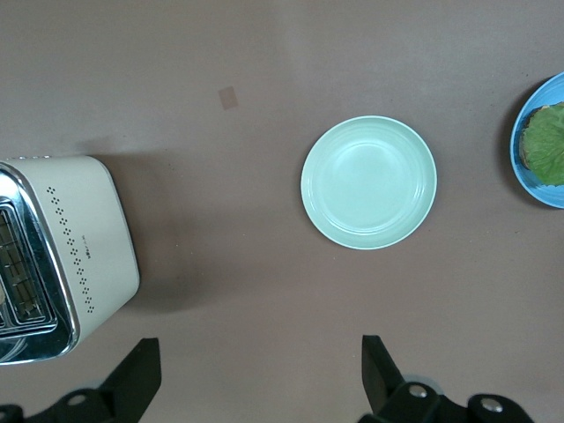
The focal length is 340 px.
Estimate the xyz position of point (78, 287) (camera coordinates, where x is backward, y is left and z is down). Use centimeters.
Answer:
(-42.2, 25.7, 9.0)

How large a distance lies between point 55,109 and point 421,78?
0.56 metres

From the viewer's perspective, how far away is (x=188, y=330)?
60.3 centimetres

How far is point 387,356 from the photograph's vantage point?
0.13 meters

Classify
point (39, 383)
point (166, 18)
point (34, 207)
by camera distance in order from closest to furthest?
1. point (34, 207)
2. point (166, 18)
3. point (39, 383)

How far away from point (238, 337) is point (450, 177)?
17.31 inches

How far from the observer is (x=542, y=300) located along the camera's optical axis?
55.2 centimetres

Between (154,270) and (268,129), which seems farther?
(154,270)

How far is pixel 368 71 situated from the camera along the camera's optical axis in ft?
1.63

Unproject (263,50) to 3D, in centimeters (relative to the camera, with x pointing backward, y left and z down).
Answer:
(-49.8, 3.1, -24.1)

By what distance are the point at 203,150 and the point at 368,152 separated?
0.26m

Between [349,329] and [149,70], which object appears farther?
[349,329]

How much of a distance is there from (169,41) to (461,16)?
1.377 feet

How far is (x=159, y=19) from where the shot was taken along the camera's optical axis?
1.632ft

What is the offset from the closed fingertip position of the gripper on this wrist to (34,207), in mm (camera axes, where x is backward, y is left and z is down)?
(-218, 272, -71)

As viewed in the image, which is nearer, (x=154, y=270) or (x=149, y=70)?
(x=149, y=70)

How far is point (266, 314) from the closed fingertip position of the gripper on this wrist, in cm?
43.7

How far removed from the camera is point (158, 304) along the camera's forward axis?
0.60 m

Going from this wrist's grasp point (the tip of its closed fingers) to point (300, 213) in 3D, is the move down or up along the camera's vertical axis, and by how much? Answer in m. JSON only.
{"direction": "up", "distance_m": 0.065}

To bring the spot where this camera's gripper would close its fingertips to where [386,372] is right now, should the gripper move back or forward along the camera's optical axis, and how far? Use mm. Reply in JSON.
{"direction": "back", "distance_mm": 47}

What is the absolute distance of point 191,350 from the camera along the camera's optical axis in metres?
0.61

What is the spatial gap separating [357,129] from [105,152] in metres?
0.40

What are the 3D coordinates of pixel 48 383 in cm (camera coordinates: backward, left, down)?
(-64.6, 45.2, 32.2)

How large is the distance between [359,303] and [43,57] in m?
0.63

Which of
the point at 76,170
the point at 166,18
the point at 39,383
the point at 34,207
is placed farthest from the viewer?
the point at 39,383

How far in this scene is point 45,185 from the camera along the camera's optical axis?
40.3 cm

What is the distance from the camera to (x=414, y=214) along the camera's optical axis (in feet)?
1.71
